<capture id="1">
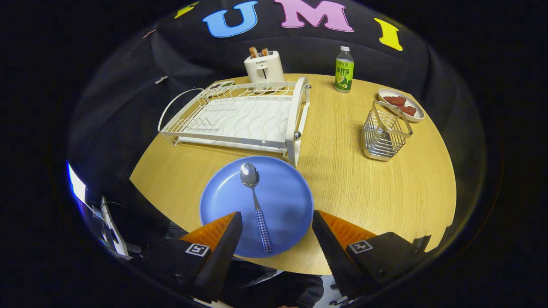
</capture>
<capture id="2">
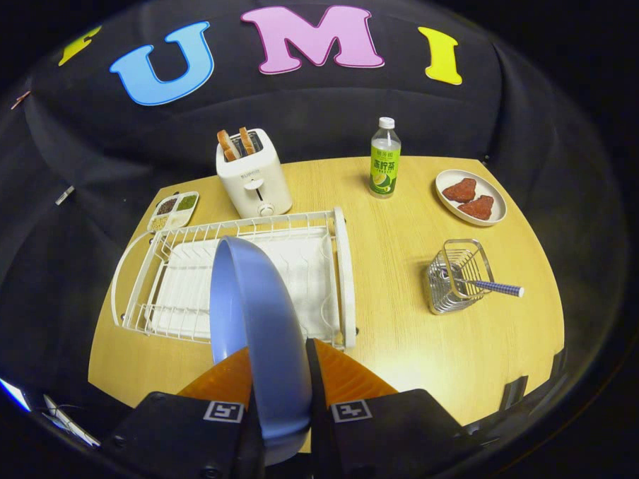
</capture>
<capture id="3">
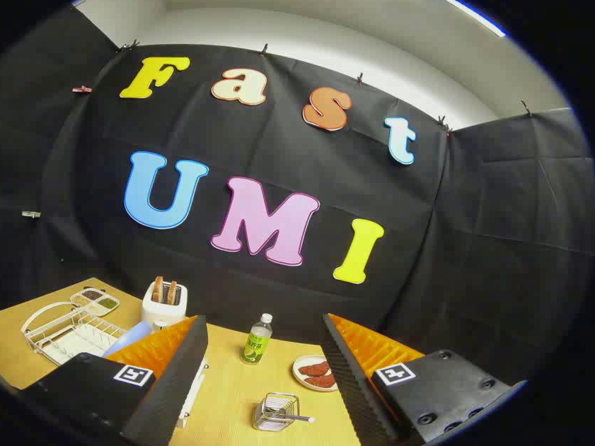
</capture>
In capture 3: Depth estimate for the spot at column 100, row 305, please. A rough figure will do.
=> 20 inches.
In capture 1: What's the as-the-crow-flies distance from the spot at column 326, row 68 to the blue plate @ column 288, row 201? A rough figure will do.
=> 29 inches.
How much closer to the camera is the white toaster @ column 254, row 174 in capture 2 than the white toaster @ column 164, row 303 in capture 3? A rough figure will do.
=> 5 inches.
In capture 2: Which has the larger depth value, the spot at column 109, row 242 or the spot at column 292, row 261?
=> The spot at column 109, row 242.
